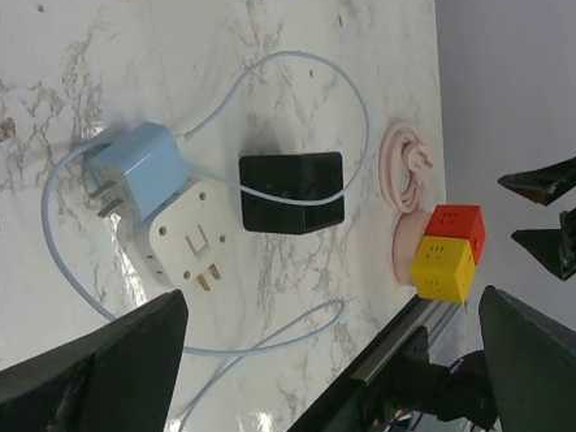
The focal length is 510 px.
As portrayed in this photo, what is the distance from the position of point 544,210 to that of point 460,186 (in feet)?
0.452

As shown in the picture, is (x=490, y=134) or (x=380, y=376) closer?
(x=380, y=376)

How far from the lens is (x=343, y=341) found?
0.546m

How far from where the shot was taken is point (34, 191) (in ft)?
0.912

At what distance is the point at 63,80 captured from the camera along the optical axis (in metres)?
0.288

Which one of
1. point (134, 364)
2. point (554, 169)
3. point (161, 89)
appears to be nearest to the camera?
point (134, 364)

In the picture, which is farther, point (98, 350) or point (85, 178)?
point (85, 178)

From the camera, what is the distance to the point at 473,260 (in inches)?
24.79

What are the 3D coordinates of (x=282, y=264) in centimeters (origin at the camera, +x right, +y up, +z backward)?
(-0.4, -4.3, -45.3)

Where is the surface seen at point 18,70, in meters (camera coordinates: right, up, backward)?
(-0.134, 0.072, -0.270)

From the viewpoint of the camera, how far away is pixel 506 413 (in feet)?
0.389

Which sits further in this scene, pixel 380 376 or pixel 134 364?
pixel 380 376

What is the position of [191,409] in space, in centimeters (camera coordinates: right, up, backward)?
(-6.9, -13.9, -36.8)

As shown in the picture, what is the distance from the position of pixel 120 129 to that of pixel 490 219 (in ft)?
2.226

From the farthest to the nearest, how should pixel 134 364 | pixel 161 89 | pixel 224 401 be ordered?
pixel 224 401
pixel 161 89
pixel 134 364

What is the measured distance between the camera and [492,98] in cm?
76.9

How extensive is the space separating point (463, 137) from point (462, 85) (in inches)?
3.24

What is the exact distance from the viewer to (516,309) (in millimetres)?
115

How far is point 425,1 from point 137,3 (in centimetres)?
49.1

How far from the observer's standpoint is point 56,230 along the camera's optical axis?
288 millimetres

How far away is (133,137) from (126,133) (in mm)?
23

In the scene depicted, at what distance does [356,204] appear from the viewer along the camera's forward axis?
559 mm

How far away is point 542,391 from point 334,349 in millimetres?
447
